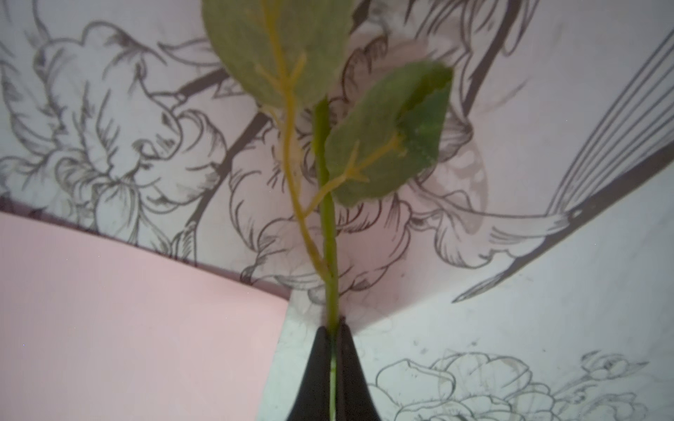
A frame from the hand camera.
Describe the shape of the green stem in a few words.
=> Long, thin and nearly straight
How far from the camera would you say the spot at x=326, y=218 is?
=> 0.081 m
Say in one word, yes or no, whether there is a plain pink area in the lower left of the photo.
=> Yes
How much distance separates the camera from pixel x=530, y=385?
=> 0.101 m
Let me know whether pixel x=104, y=83 is farther from the camera than 0.05 m. True or false?
=> true
From this vantage point, how far off is pixel x=449, y=348?
=> 0.098 m
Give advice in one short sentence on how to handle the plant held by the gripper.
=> Grip it gently by the stem so the leaves don't get bent or torn.
